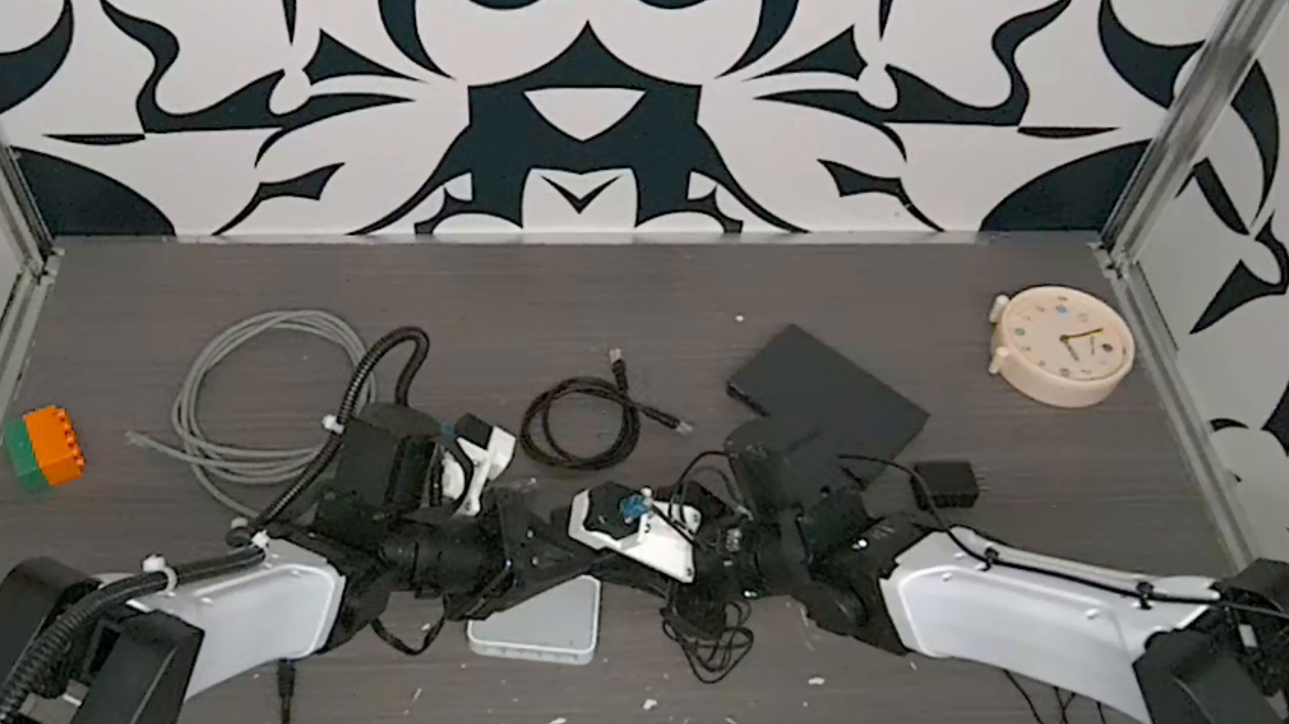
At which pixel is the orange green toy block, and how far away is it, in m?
(43, 445), 1.052 m
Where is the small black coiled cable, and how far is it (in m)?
(589, 422), 1.096 m
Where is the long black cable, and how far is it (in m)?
(287, 667), 0.923 m
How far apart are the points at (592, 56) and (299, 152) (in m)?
0.321
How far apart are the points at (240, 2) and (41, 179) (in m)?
0.327
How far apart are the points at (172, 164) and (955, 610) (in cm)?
91.9
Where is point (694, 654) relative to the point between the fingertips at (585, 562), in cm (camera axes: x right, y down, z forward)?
9.1, 8.4, 4.7
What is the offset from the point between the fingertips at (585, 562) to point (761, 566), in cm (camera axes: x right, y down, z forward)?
11.2, -1.8, -11.9
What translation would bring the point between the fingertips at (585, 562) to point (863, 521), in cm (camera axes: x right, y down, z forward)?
17.3, -5.2, -14.4
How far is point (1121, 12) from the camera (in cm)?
108.9
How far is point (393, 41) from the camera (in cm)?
110.6
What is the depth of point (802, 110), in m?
1.175
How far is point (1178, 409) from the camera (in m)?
1.164
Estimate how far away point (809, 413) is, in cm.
110.5
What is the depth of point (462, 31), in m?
1.094
